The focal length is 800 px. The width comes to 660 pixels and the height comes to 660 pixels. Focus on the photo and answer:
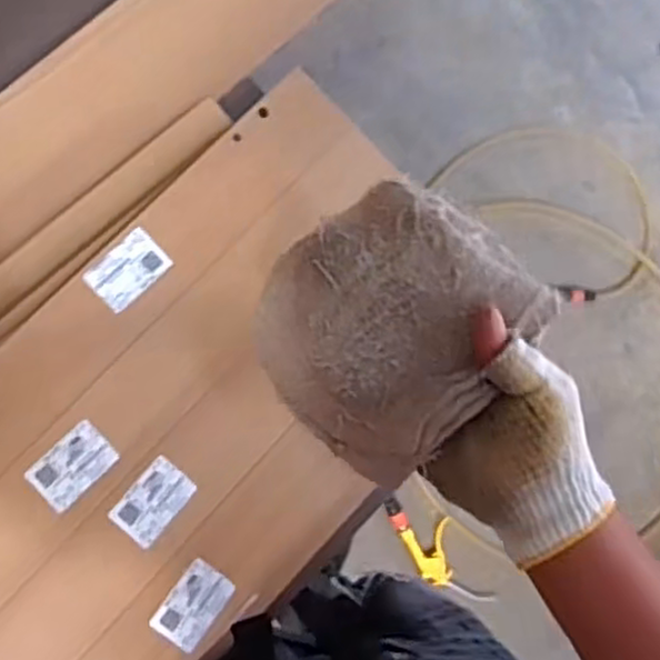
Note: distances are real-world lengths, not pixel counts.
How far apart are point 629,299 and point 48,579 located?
1.246 m

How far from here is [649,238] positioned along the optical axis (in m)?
1.568

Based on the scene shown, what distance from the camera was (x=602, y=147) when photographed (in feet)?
4.894

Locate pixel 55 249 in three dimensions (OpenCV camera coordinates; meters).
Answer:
(-0.229, -0.068, 0.642)

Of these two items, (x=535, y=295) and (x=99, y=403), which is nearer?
(x=535, y=295)

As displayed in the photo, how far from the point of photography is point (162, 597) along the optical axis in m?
0.597

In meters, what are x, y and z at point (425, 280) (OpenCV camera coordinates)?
(0.053, -0.030, 0.466)

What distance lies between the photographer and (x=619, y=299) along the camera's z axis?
1533mm

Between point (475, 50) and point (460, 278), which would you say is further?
point (475, 50)

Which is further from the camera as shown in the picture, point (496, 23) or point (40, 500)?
point (496, 23)

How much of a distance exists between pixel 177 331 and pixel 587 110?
3.912 ft

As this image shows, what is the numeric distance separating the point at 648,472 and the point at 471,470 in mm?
1198

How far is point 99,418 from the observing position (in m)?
0.592

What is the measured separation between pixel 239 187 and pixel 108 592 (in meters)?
0.325

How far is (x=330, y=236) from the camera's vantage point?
0.492 m

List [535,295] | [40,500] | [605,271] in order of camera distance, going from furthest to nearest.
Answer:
[605,271] → [40,500] → [535,295]

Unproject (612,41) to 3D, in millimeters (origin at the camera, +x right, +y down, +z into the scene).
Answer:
(536, -557, 1563)

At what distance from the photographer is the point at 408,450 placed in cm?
46.3

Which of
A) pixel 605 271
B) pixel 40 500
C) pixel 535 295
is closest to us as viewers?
pixel 535 295

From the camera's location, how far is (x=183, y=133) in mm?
680

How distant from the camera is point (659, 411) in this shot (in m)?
1.537

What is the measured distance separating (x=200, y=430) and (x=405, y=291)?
0.229 meters

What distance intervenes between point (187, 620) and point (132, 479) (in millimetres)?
113
